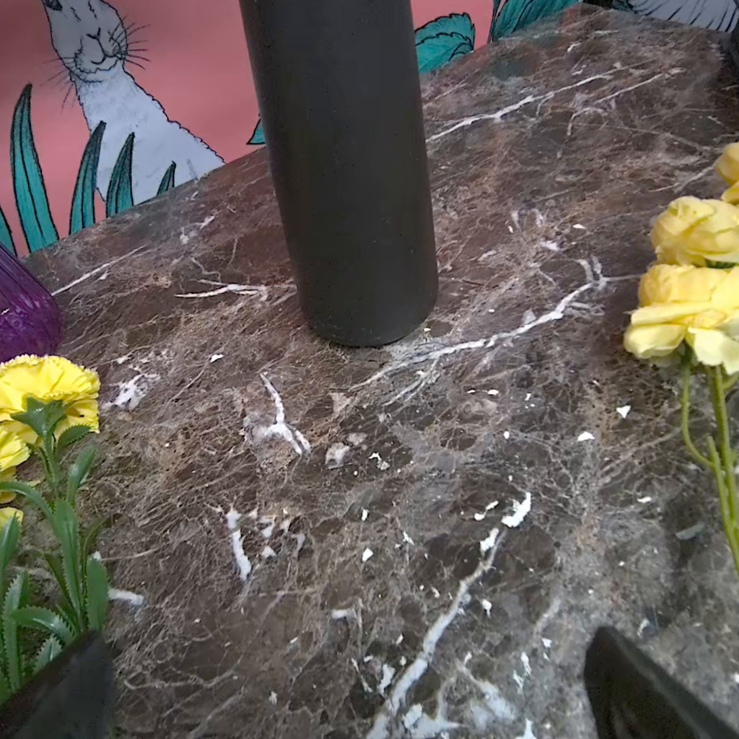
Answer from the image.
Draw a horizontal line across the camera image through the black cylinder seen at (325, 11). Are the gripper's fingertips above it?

No

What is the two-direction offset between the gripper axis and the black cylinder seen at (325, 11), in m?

Left by 0.008 m and up by 0.124 m

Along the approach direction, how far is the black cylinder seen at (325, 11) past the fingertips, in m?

Approx. 0.180 m

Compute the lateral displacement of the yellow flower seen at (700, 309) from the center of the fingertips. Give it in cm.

Right by 17.8 cm

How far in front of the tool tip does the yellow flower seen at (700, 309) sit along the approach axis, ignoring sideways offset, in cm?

Approx. 16.8 cm

